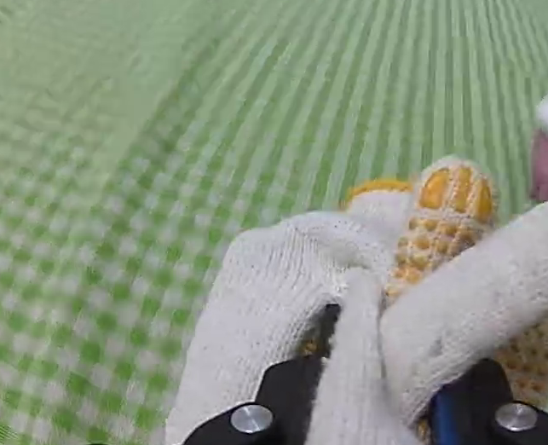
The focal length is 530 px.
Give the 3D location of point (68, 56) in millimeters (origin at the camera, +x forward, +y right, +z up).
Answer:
(279, -123, 92)

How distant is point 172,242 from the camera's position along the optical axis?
204mm

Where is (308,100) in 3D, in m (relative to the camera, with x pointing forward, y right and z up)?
(0.279, 0.018, 0.066)

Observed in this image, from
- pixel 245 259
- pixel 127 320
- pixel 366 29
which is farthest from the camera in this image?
pixel 366 29

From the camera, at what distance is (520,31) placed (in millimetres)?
399

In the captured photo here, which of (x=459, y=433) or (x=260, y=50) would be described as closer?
(x=459, y=433)

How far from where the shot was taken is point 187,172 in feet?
0.756

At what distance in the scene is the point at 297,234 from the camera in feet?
0.436

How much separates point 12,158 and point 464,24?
0.349 m

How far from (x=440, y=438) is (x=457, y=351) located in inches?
0.66

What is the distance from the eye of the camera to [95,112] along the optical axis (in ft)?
0.818

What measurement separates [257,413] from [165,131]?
186 mm

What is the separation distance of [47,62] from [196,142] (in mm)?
113

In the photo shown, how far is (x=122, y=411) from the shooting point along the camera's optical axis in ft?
0.515

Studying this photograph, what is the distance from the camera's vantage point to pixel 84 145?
234 mm

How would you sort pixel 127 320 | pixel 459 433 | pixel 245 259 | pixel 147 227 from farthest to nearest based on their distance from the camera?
pixel 147 227, pixel 127 320, pixel 245 259, pixel 459 433

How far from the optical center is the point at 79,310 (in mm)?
179

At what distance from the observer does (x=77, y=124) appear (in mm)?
243

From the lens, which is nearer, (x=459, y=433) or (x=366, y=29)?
(x=459, y=433)

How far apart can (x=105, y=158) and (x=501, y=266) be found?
0.189m

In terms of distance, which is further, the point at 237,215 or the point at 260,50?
the point at 260,50

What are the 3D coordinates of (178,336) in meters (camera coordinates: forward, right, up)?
(0.178, -0.034, -0.039)

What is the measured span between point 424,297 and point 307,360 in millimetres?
25
